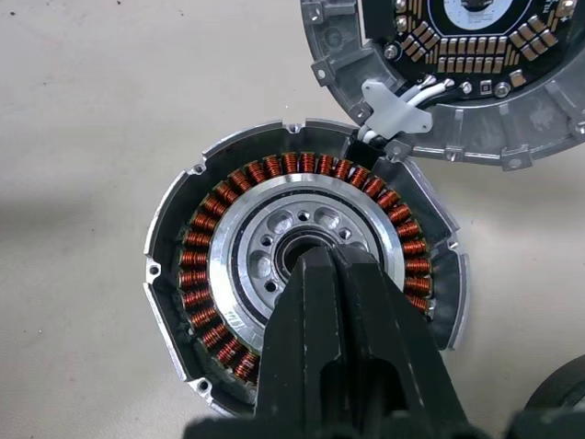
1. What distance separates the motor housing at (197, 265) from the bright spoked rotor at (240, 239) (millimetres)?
About 15 mm
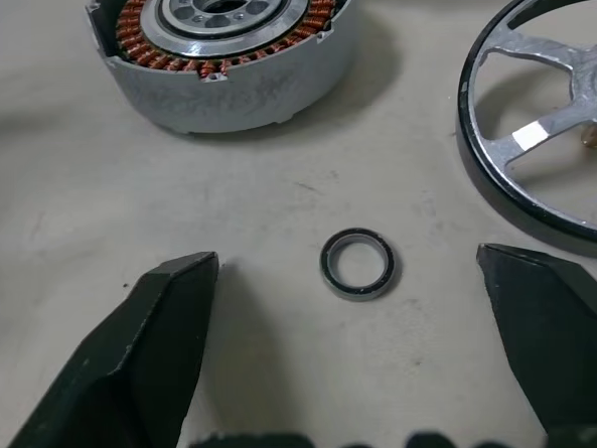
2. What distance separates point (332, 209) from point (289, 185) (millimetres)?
About 16 mm
